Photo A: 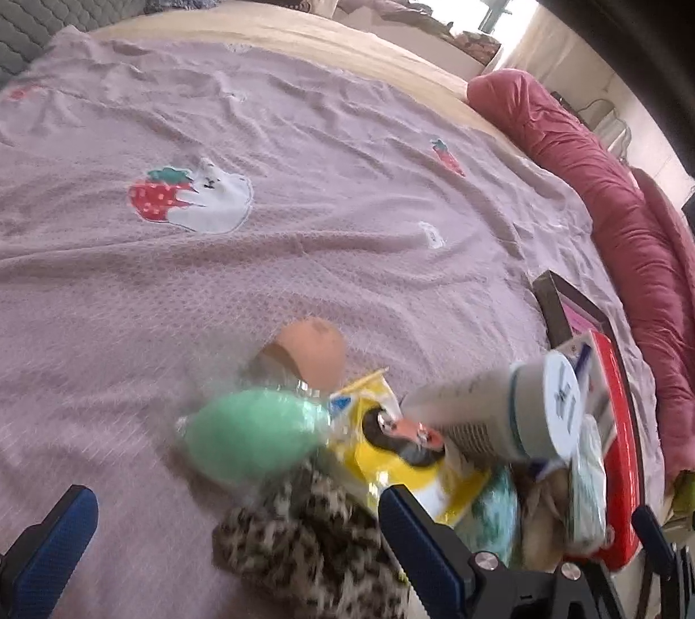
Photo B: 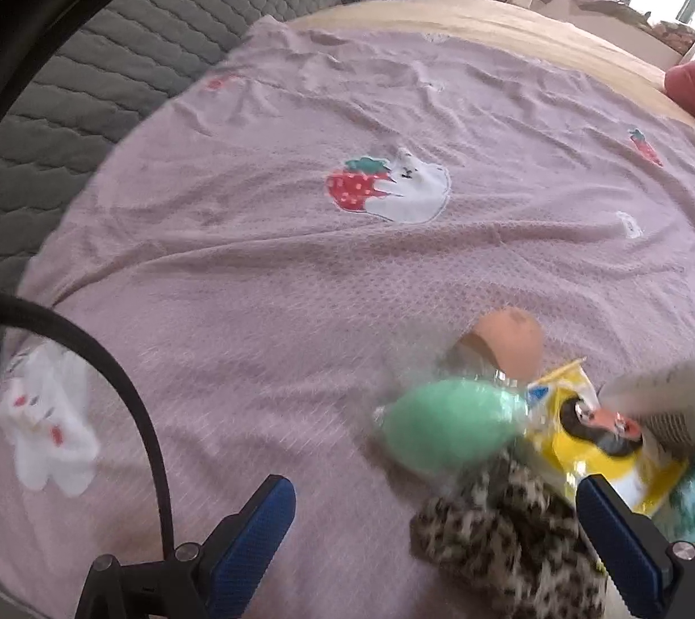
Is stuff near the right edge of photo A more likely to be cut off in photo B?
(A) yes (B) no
(A) yes
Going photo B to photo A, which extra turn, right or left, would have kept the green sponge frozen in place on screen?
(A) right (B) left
(B) left
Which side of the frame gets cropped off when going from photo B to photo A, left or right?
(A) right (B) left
(B) left
